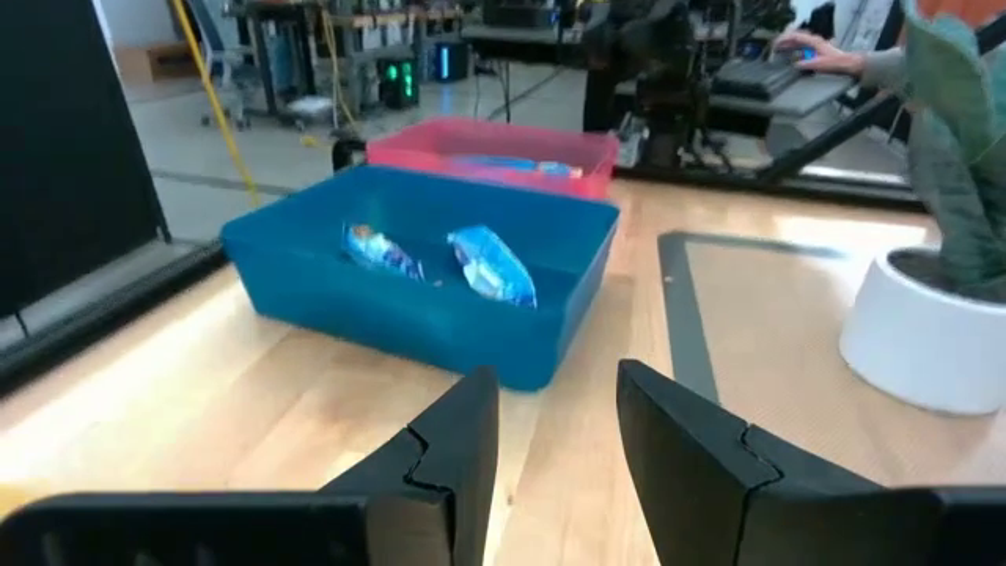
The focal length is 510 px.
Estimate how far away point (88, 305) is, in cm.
36.0
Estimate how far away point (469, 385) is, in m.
0.092
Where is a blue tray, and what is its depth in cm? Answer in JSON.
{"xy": [425, 321], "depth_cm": 30.7}
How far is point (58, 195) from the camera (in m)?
1.838
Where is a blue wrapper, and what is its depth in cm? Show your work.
Location: (497, 275)
Opposite edges: (468, 282), (516, 258)
Size in the image = √((516 - 468)² + (282 - 258)²) = 54 px
Physical size ≈ 4.5 cm
Depth = focal length · physical size / size in the image = 510 · 4.5 / 54 = 42.5 cm
